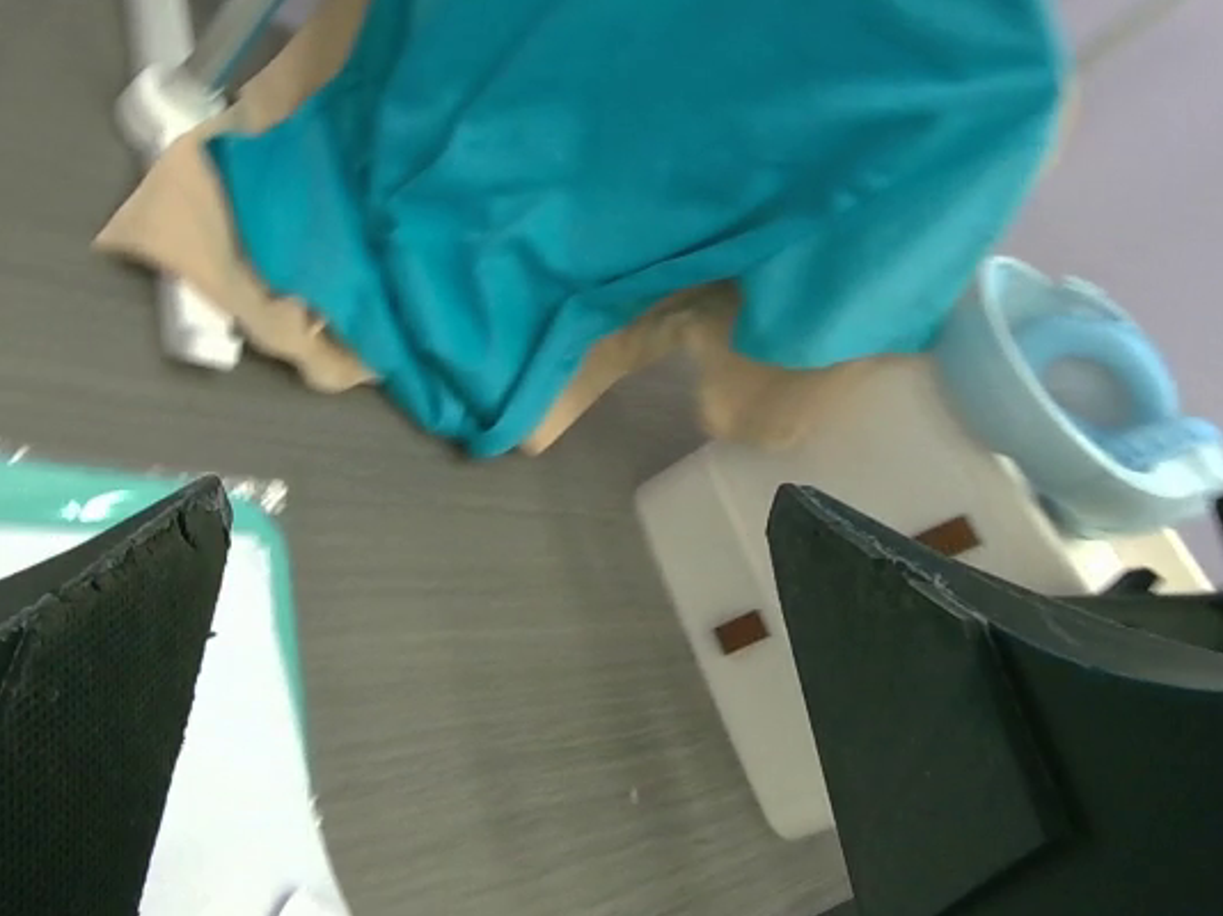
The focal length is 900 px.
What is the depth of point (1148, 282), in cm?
78.8
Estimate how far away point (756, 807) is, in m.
0.607
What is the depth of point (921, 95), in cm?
46.7
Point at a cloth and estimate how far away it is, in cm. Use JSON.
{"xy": [172, 227], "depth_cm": 48.8}
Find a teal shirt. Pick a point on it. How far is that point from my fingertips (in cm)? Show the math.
Where the fingertips would meet: pixel (508, 504), depth ≈ 14.9 cm
Teal shirt: pixel (626, 90), depth ≈ 53.8 cm
Ahead = object depth − fingertip depth = 53.8 − 14.9 = 38.9 cm
Right of the fingertips ≈ 6.2 cm
Down from the fingertips ≈ -20.0 cm
Straight-line distance = √(ahead² + right² + down²) = √(38.9² + 6.2² + (-20.0)²) = 44.2 cm
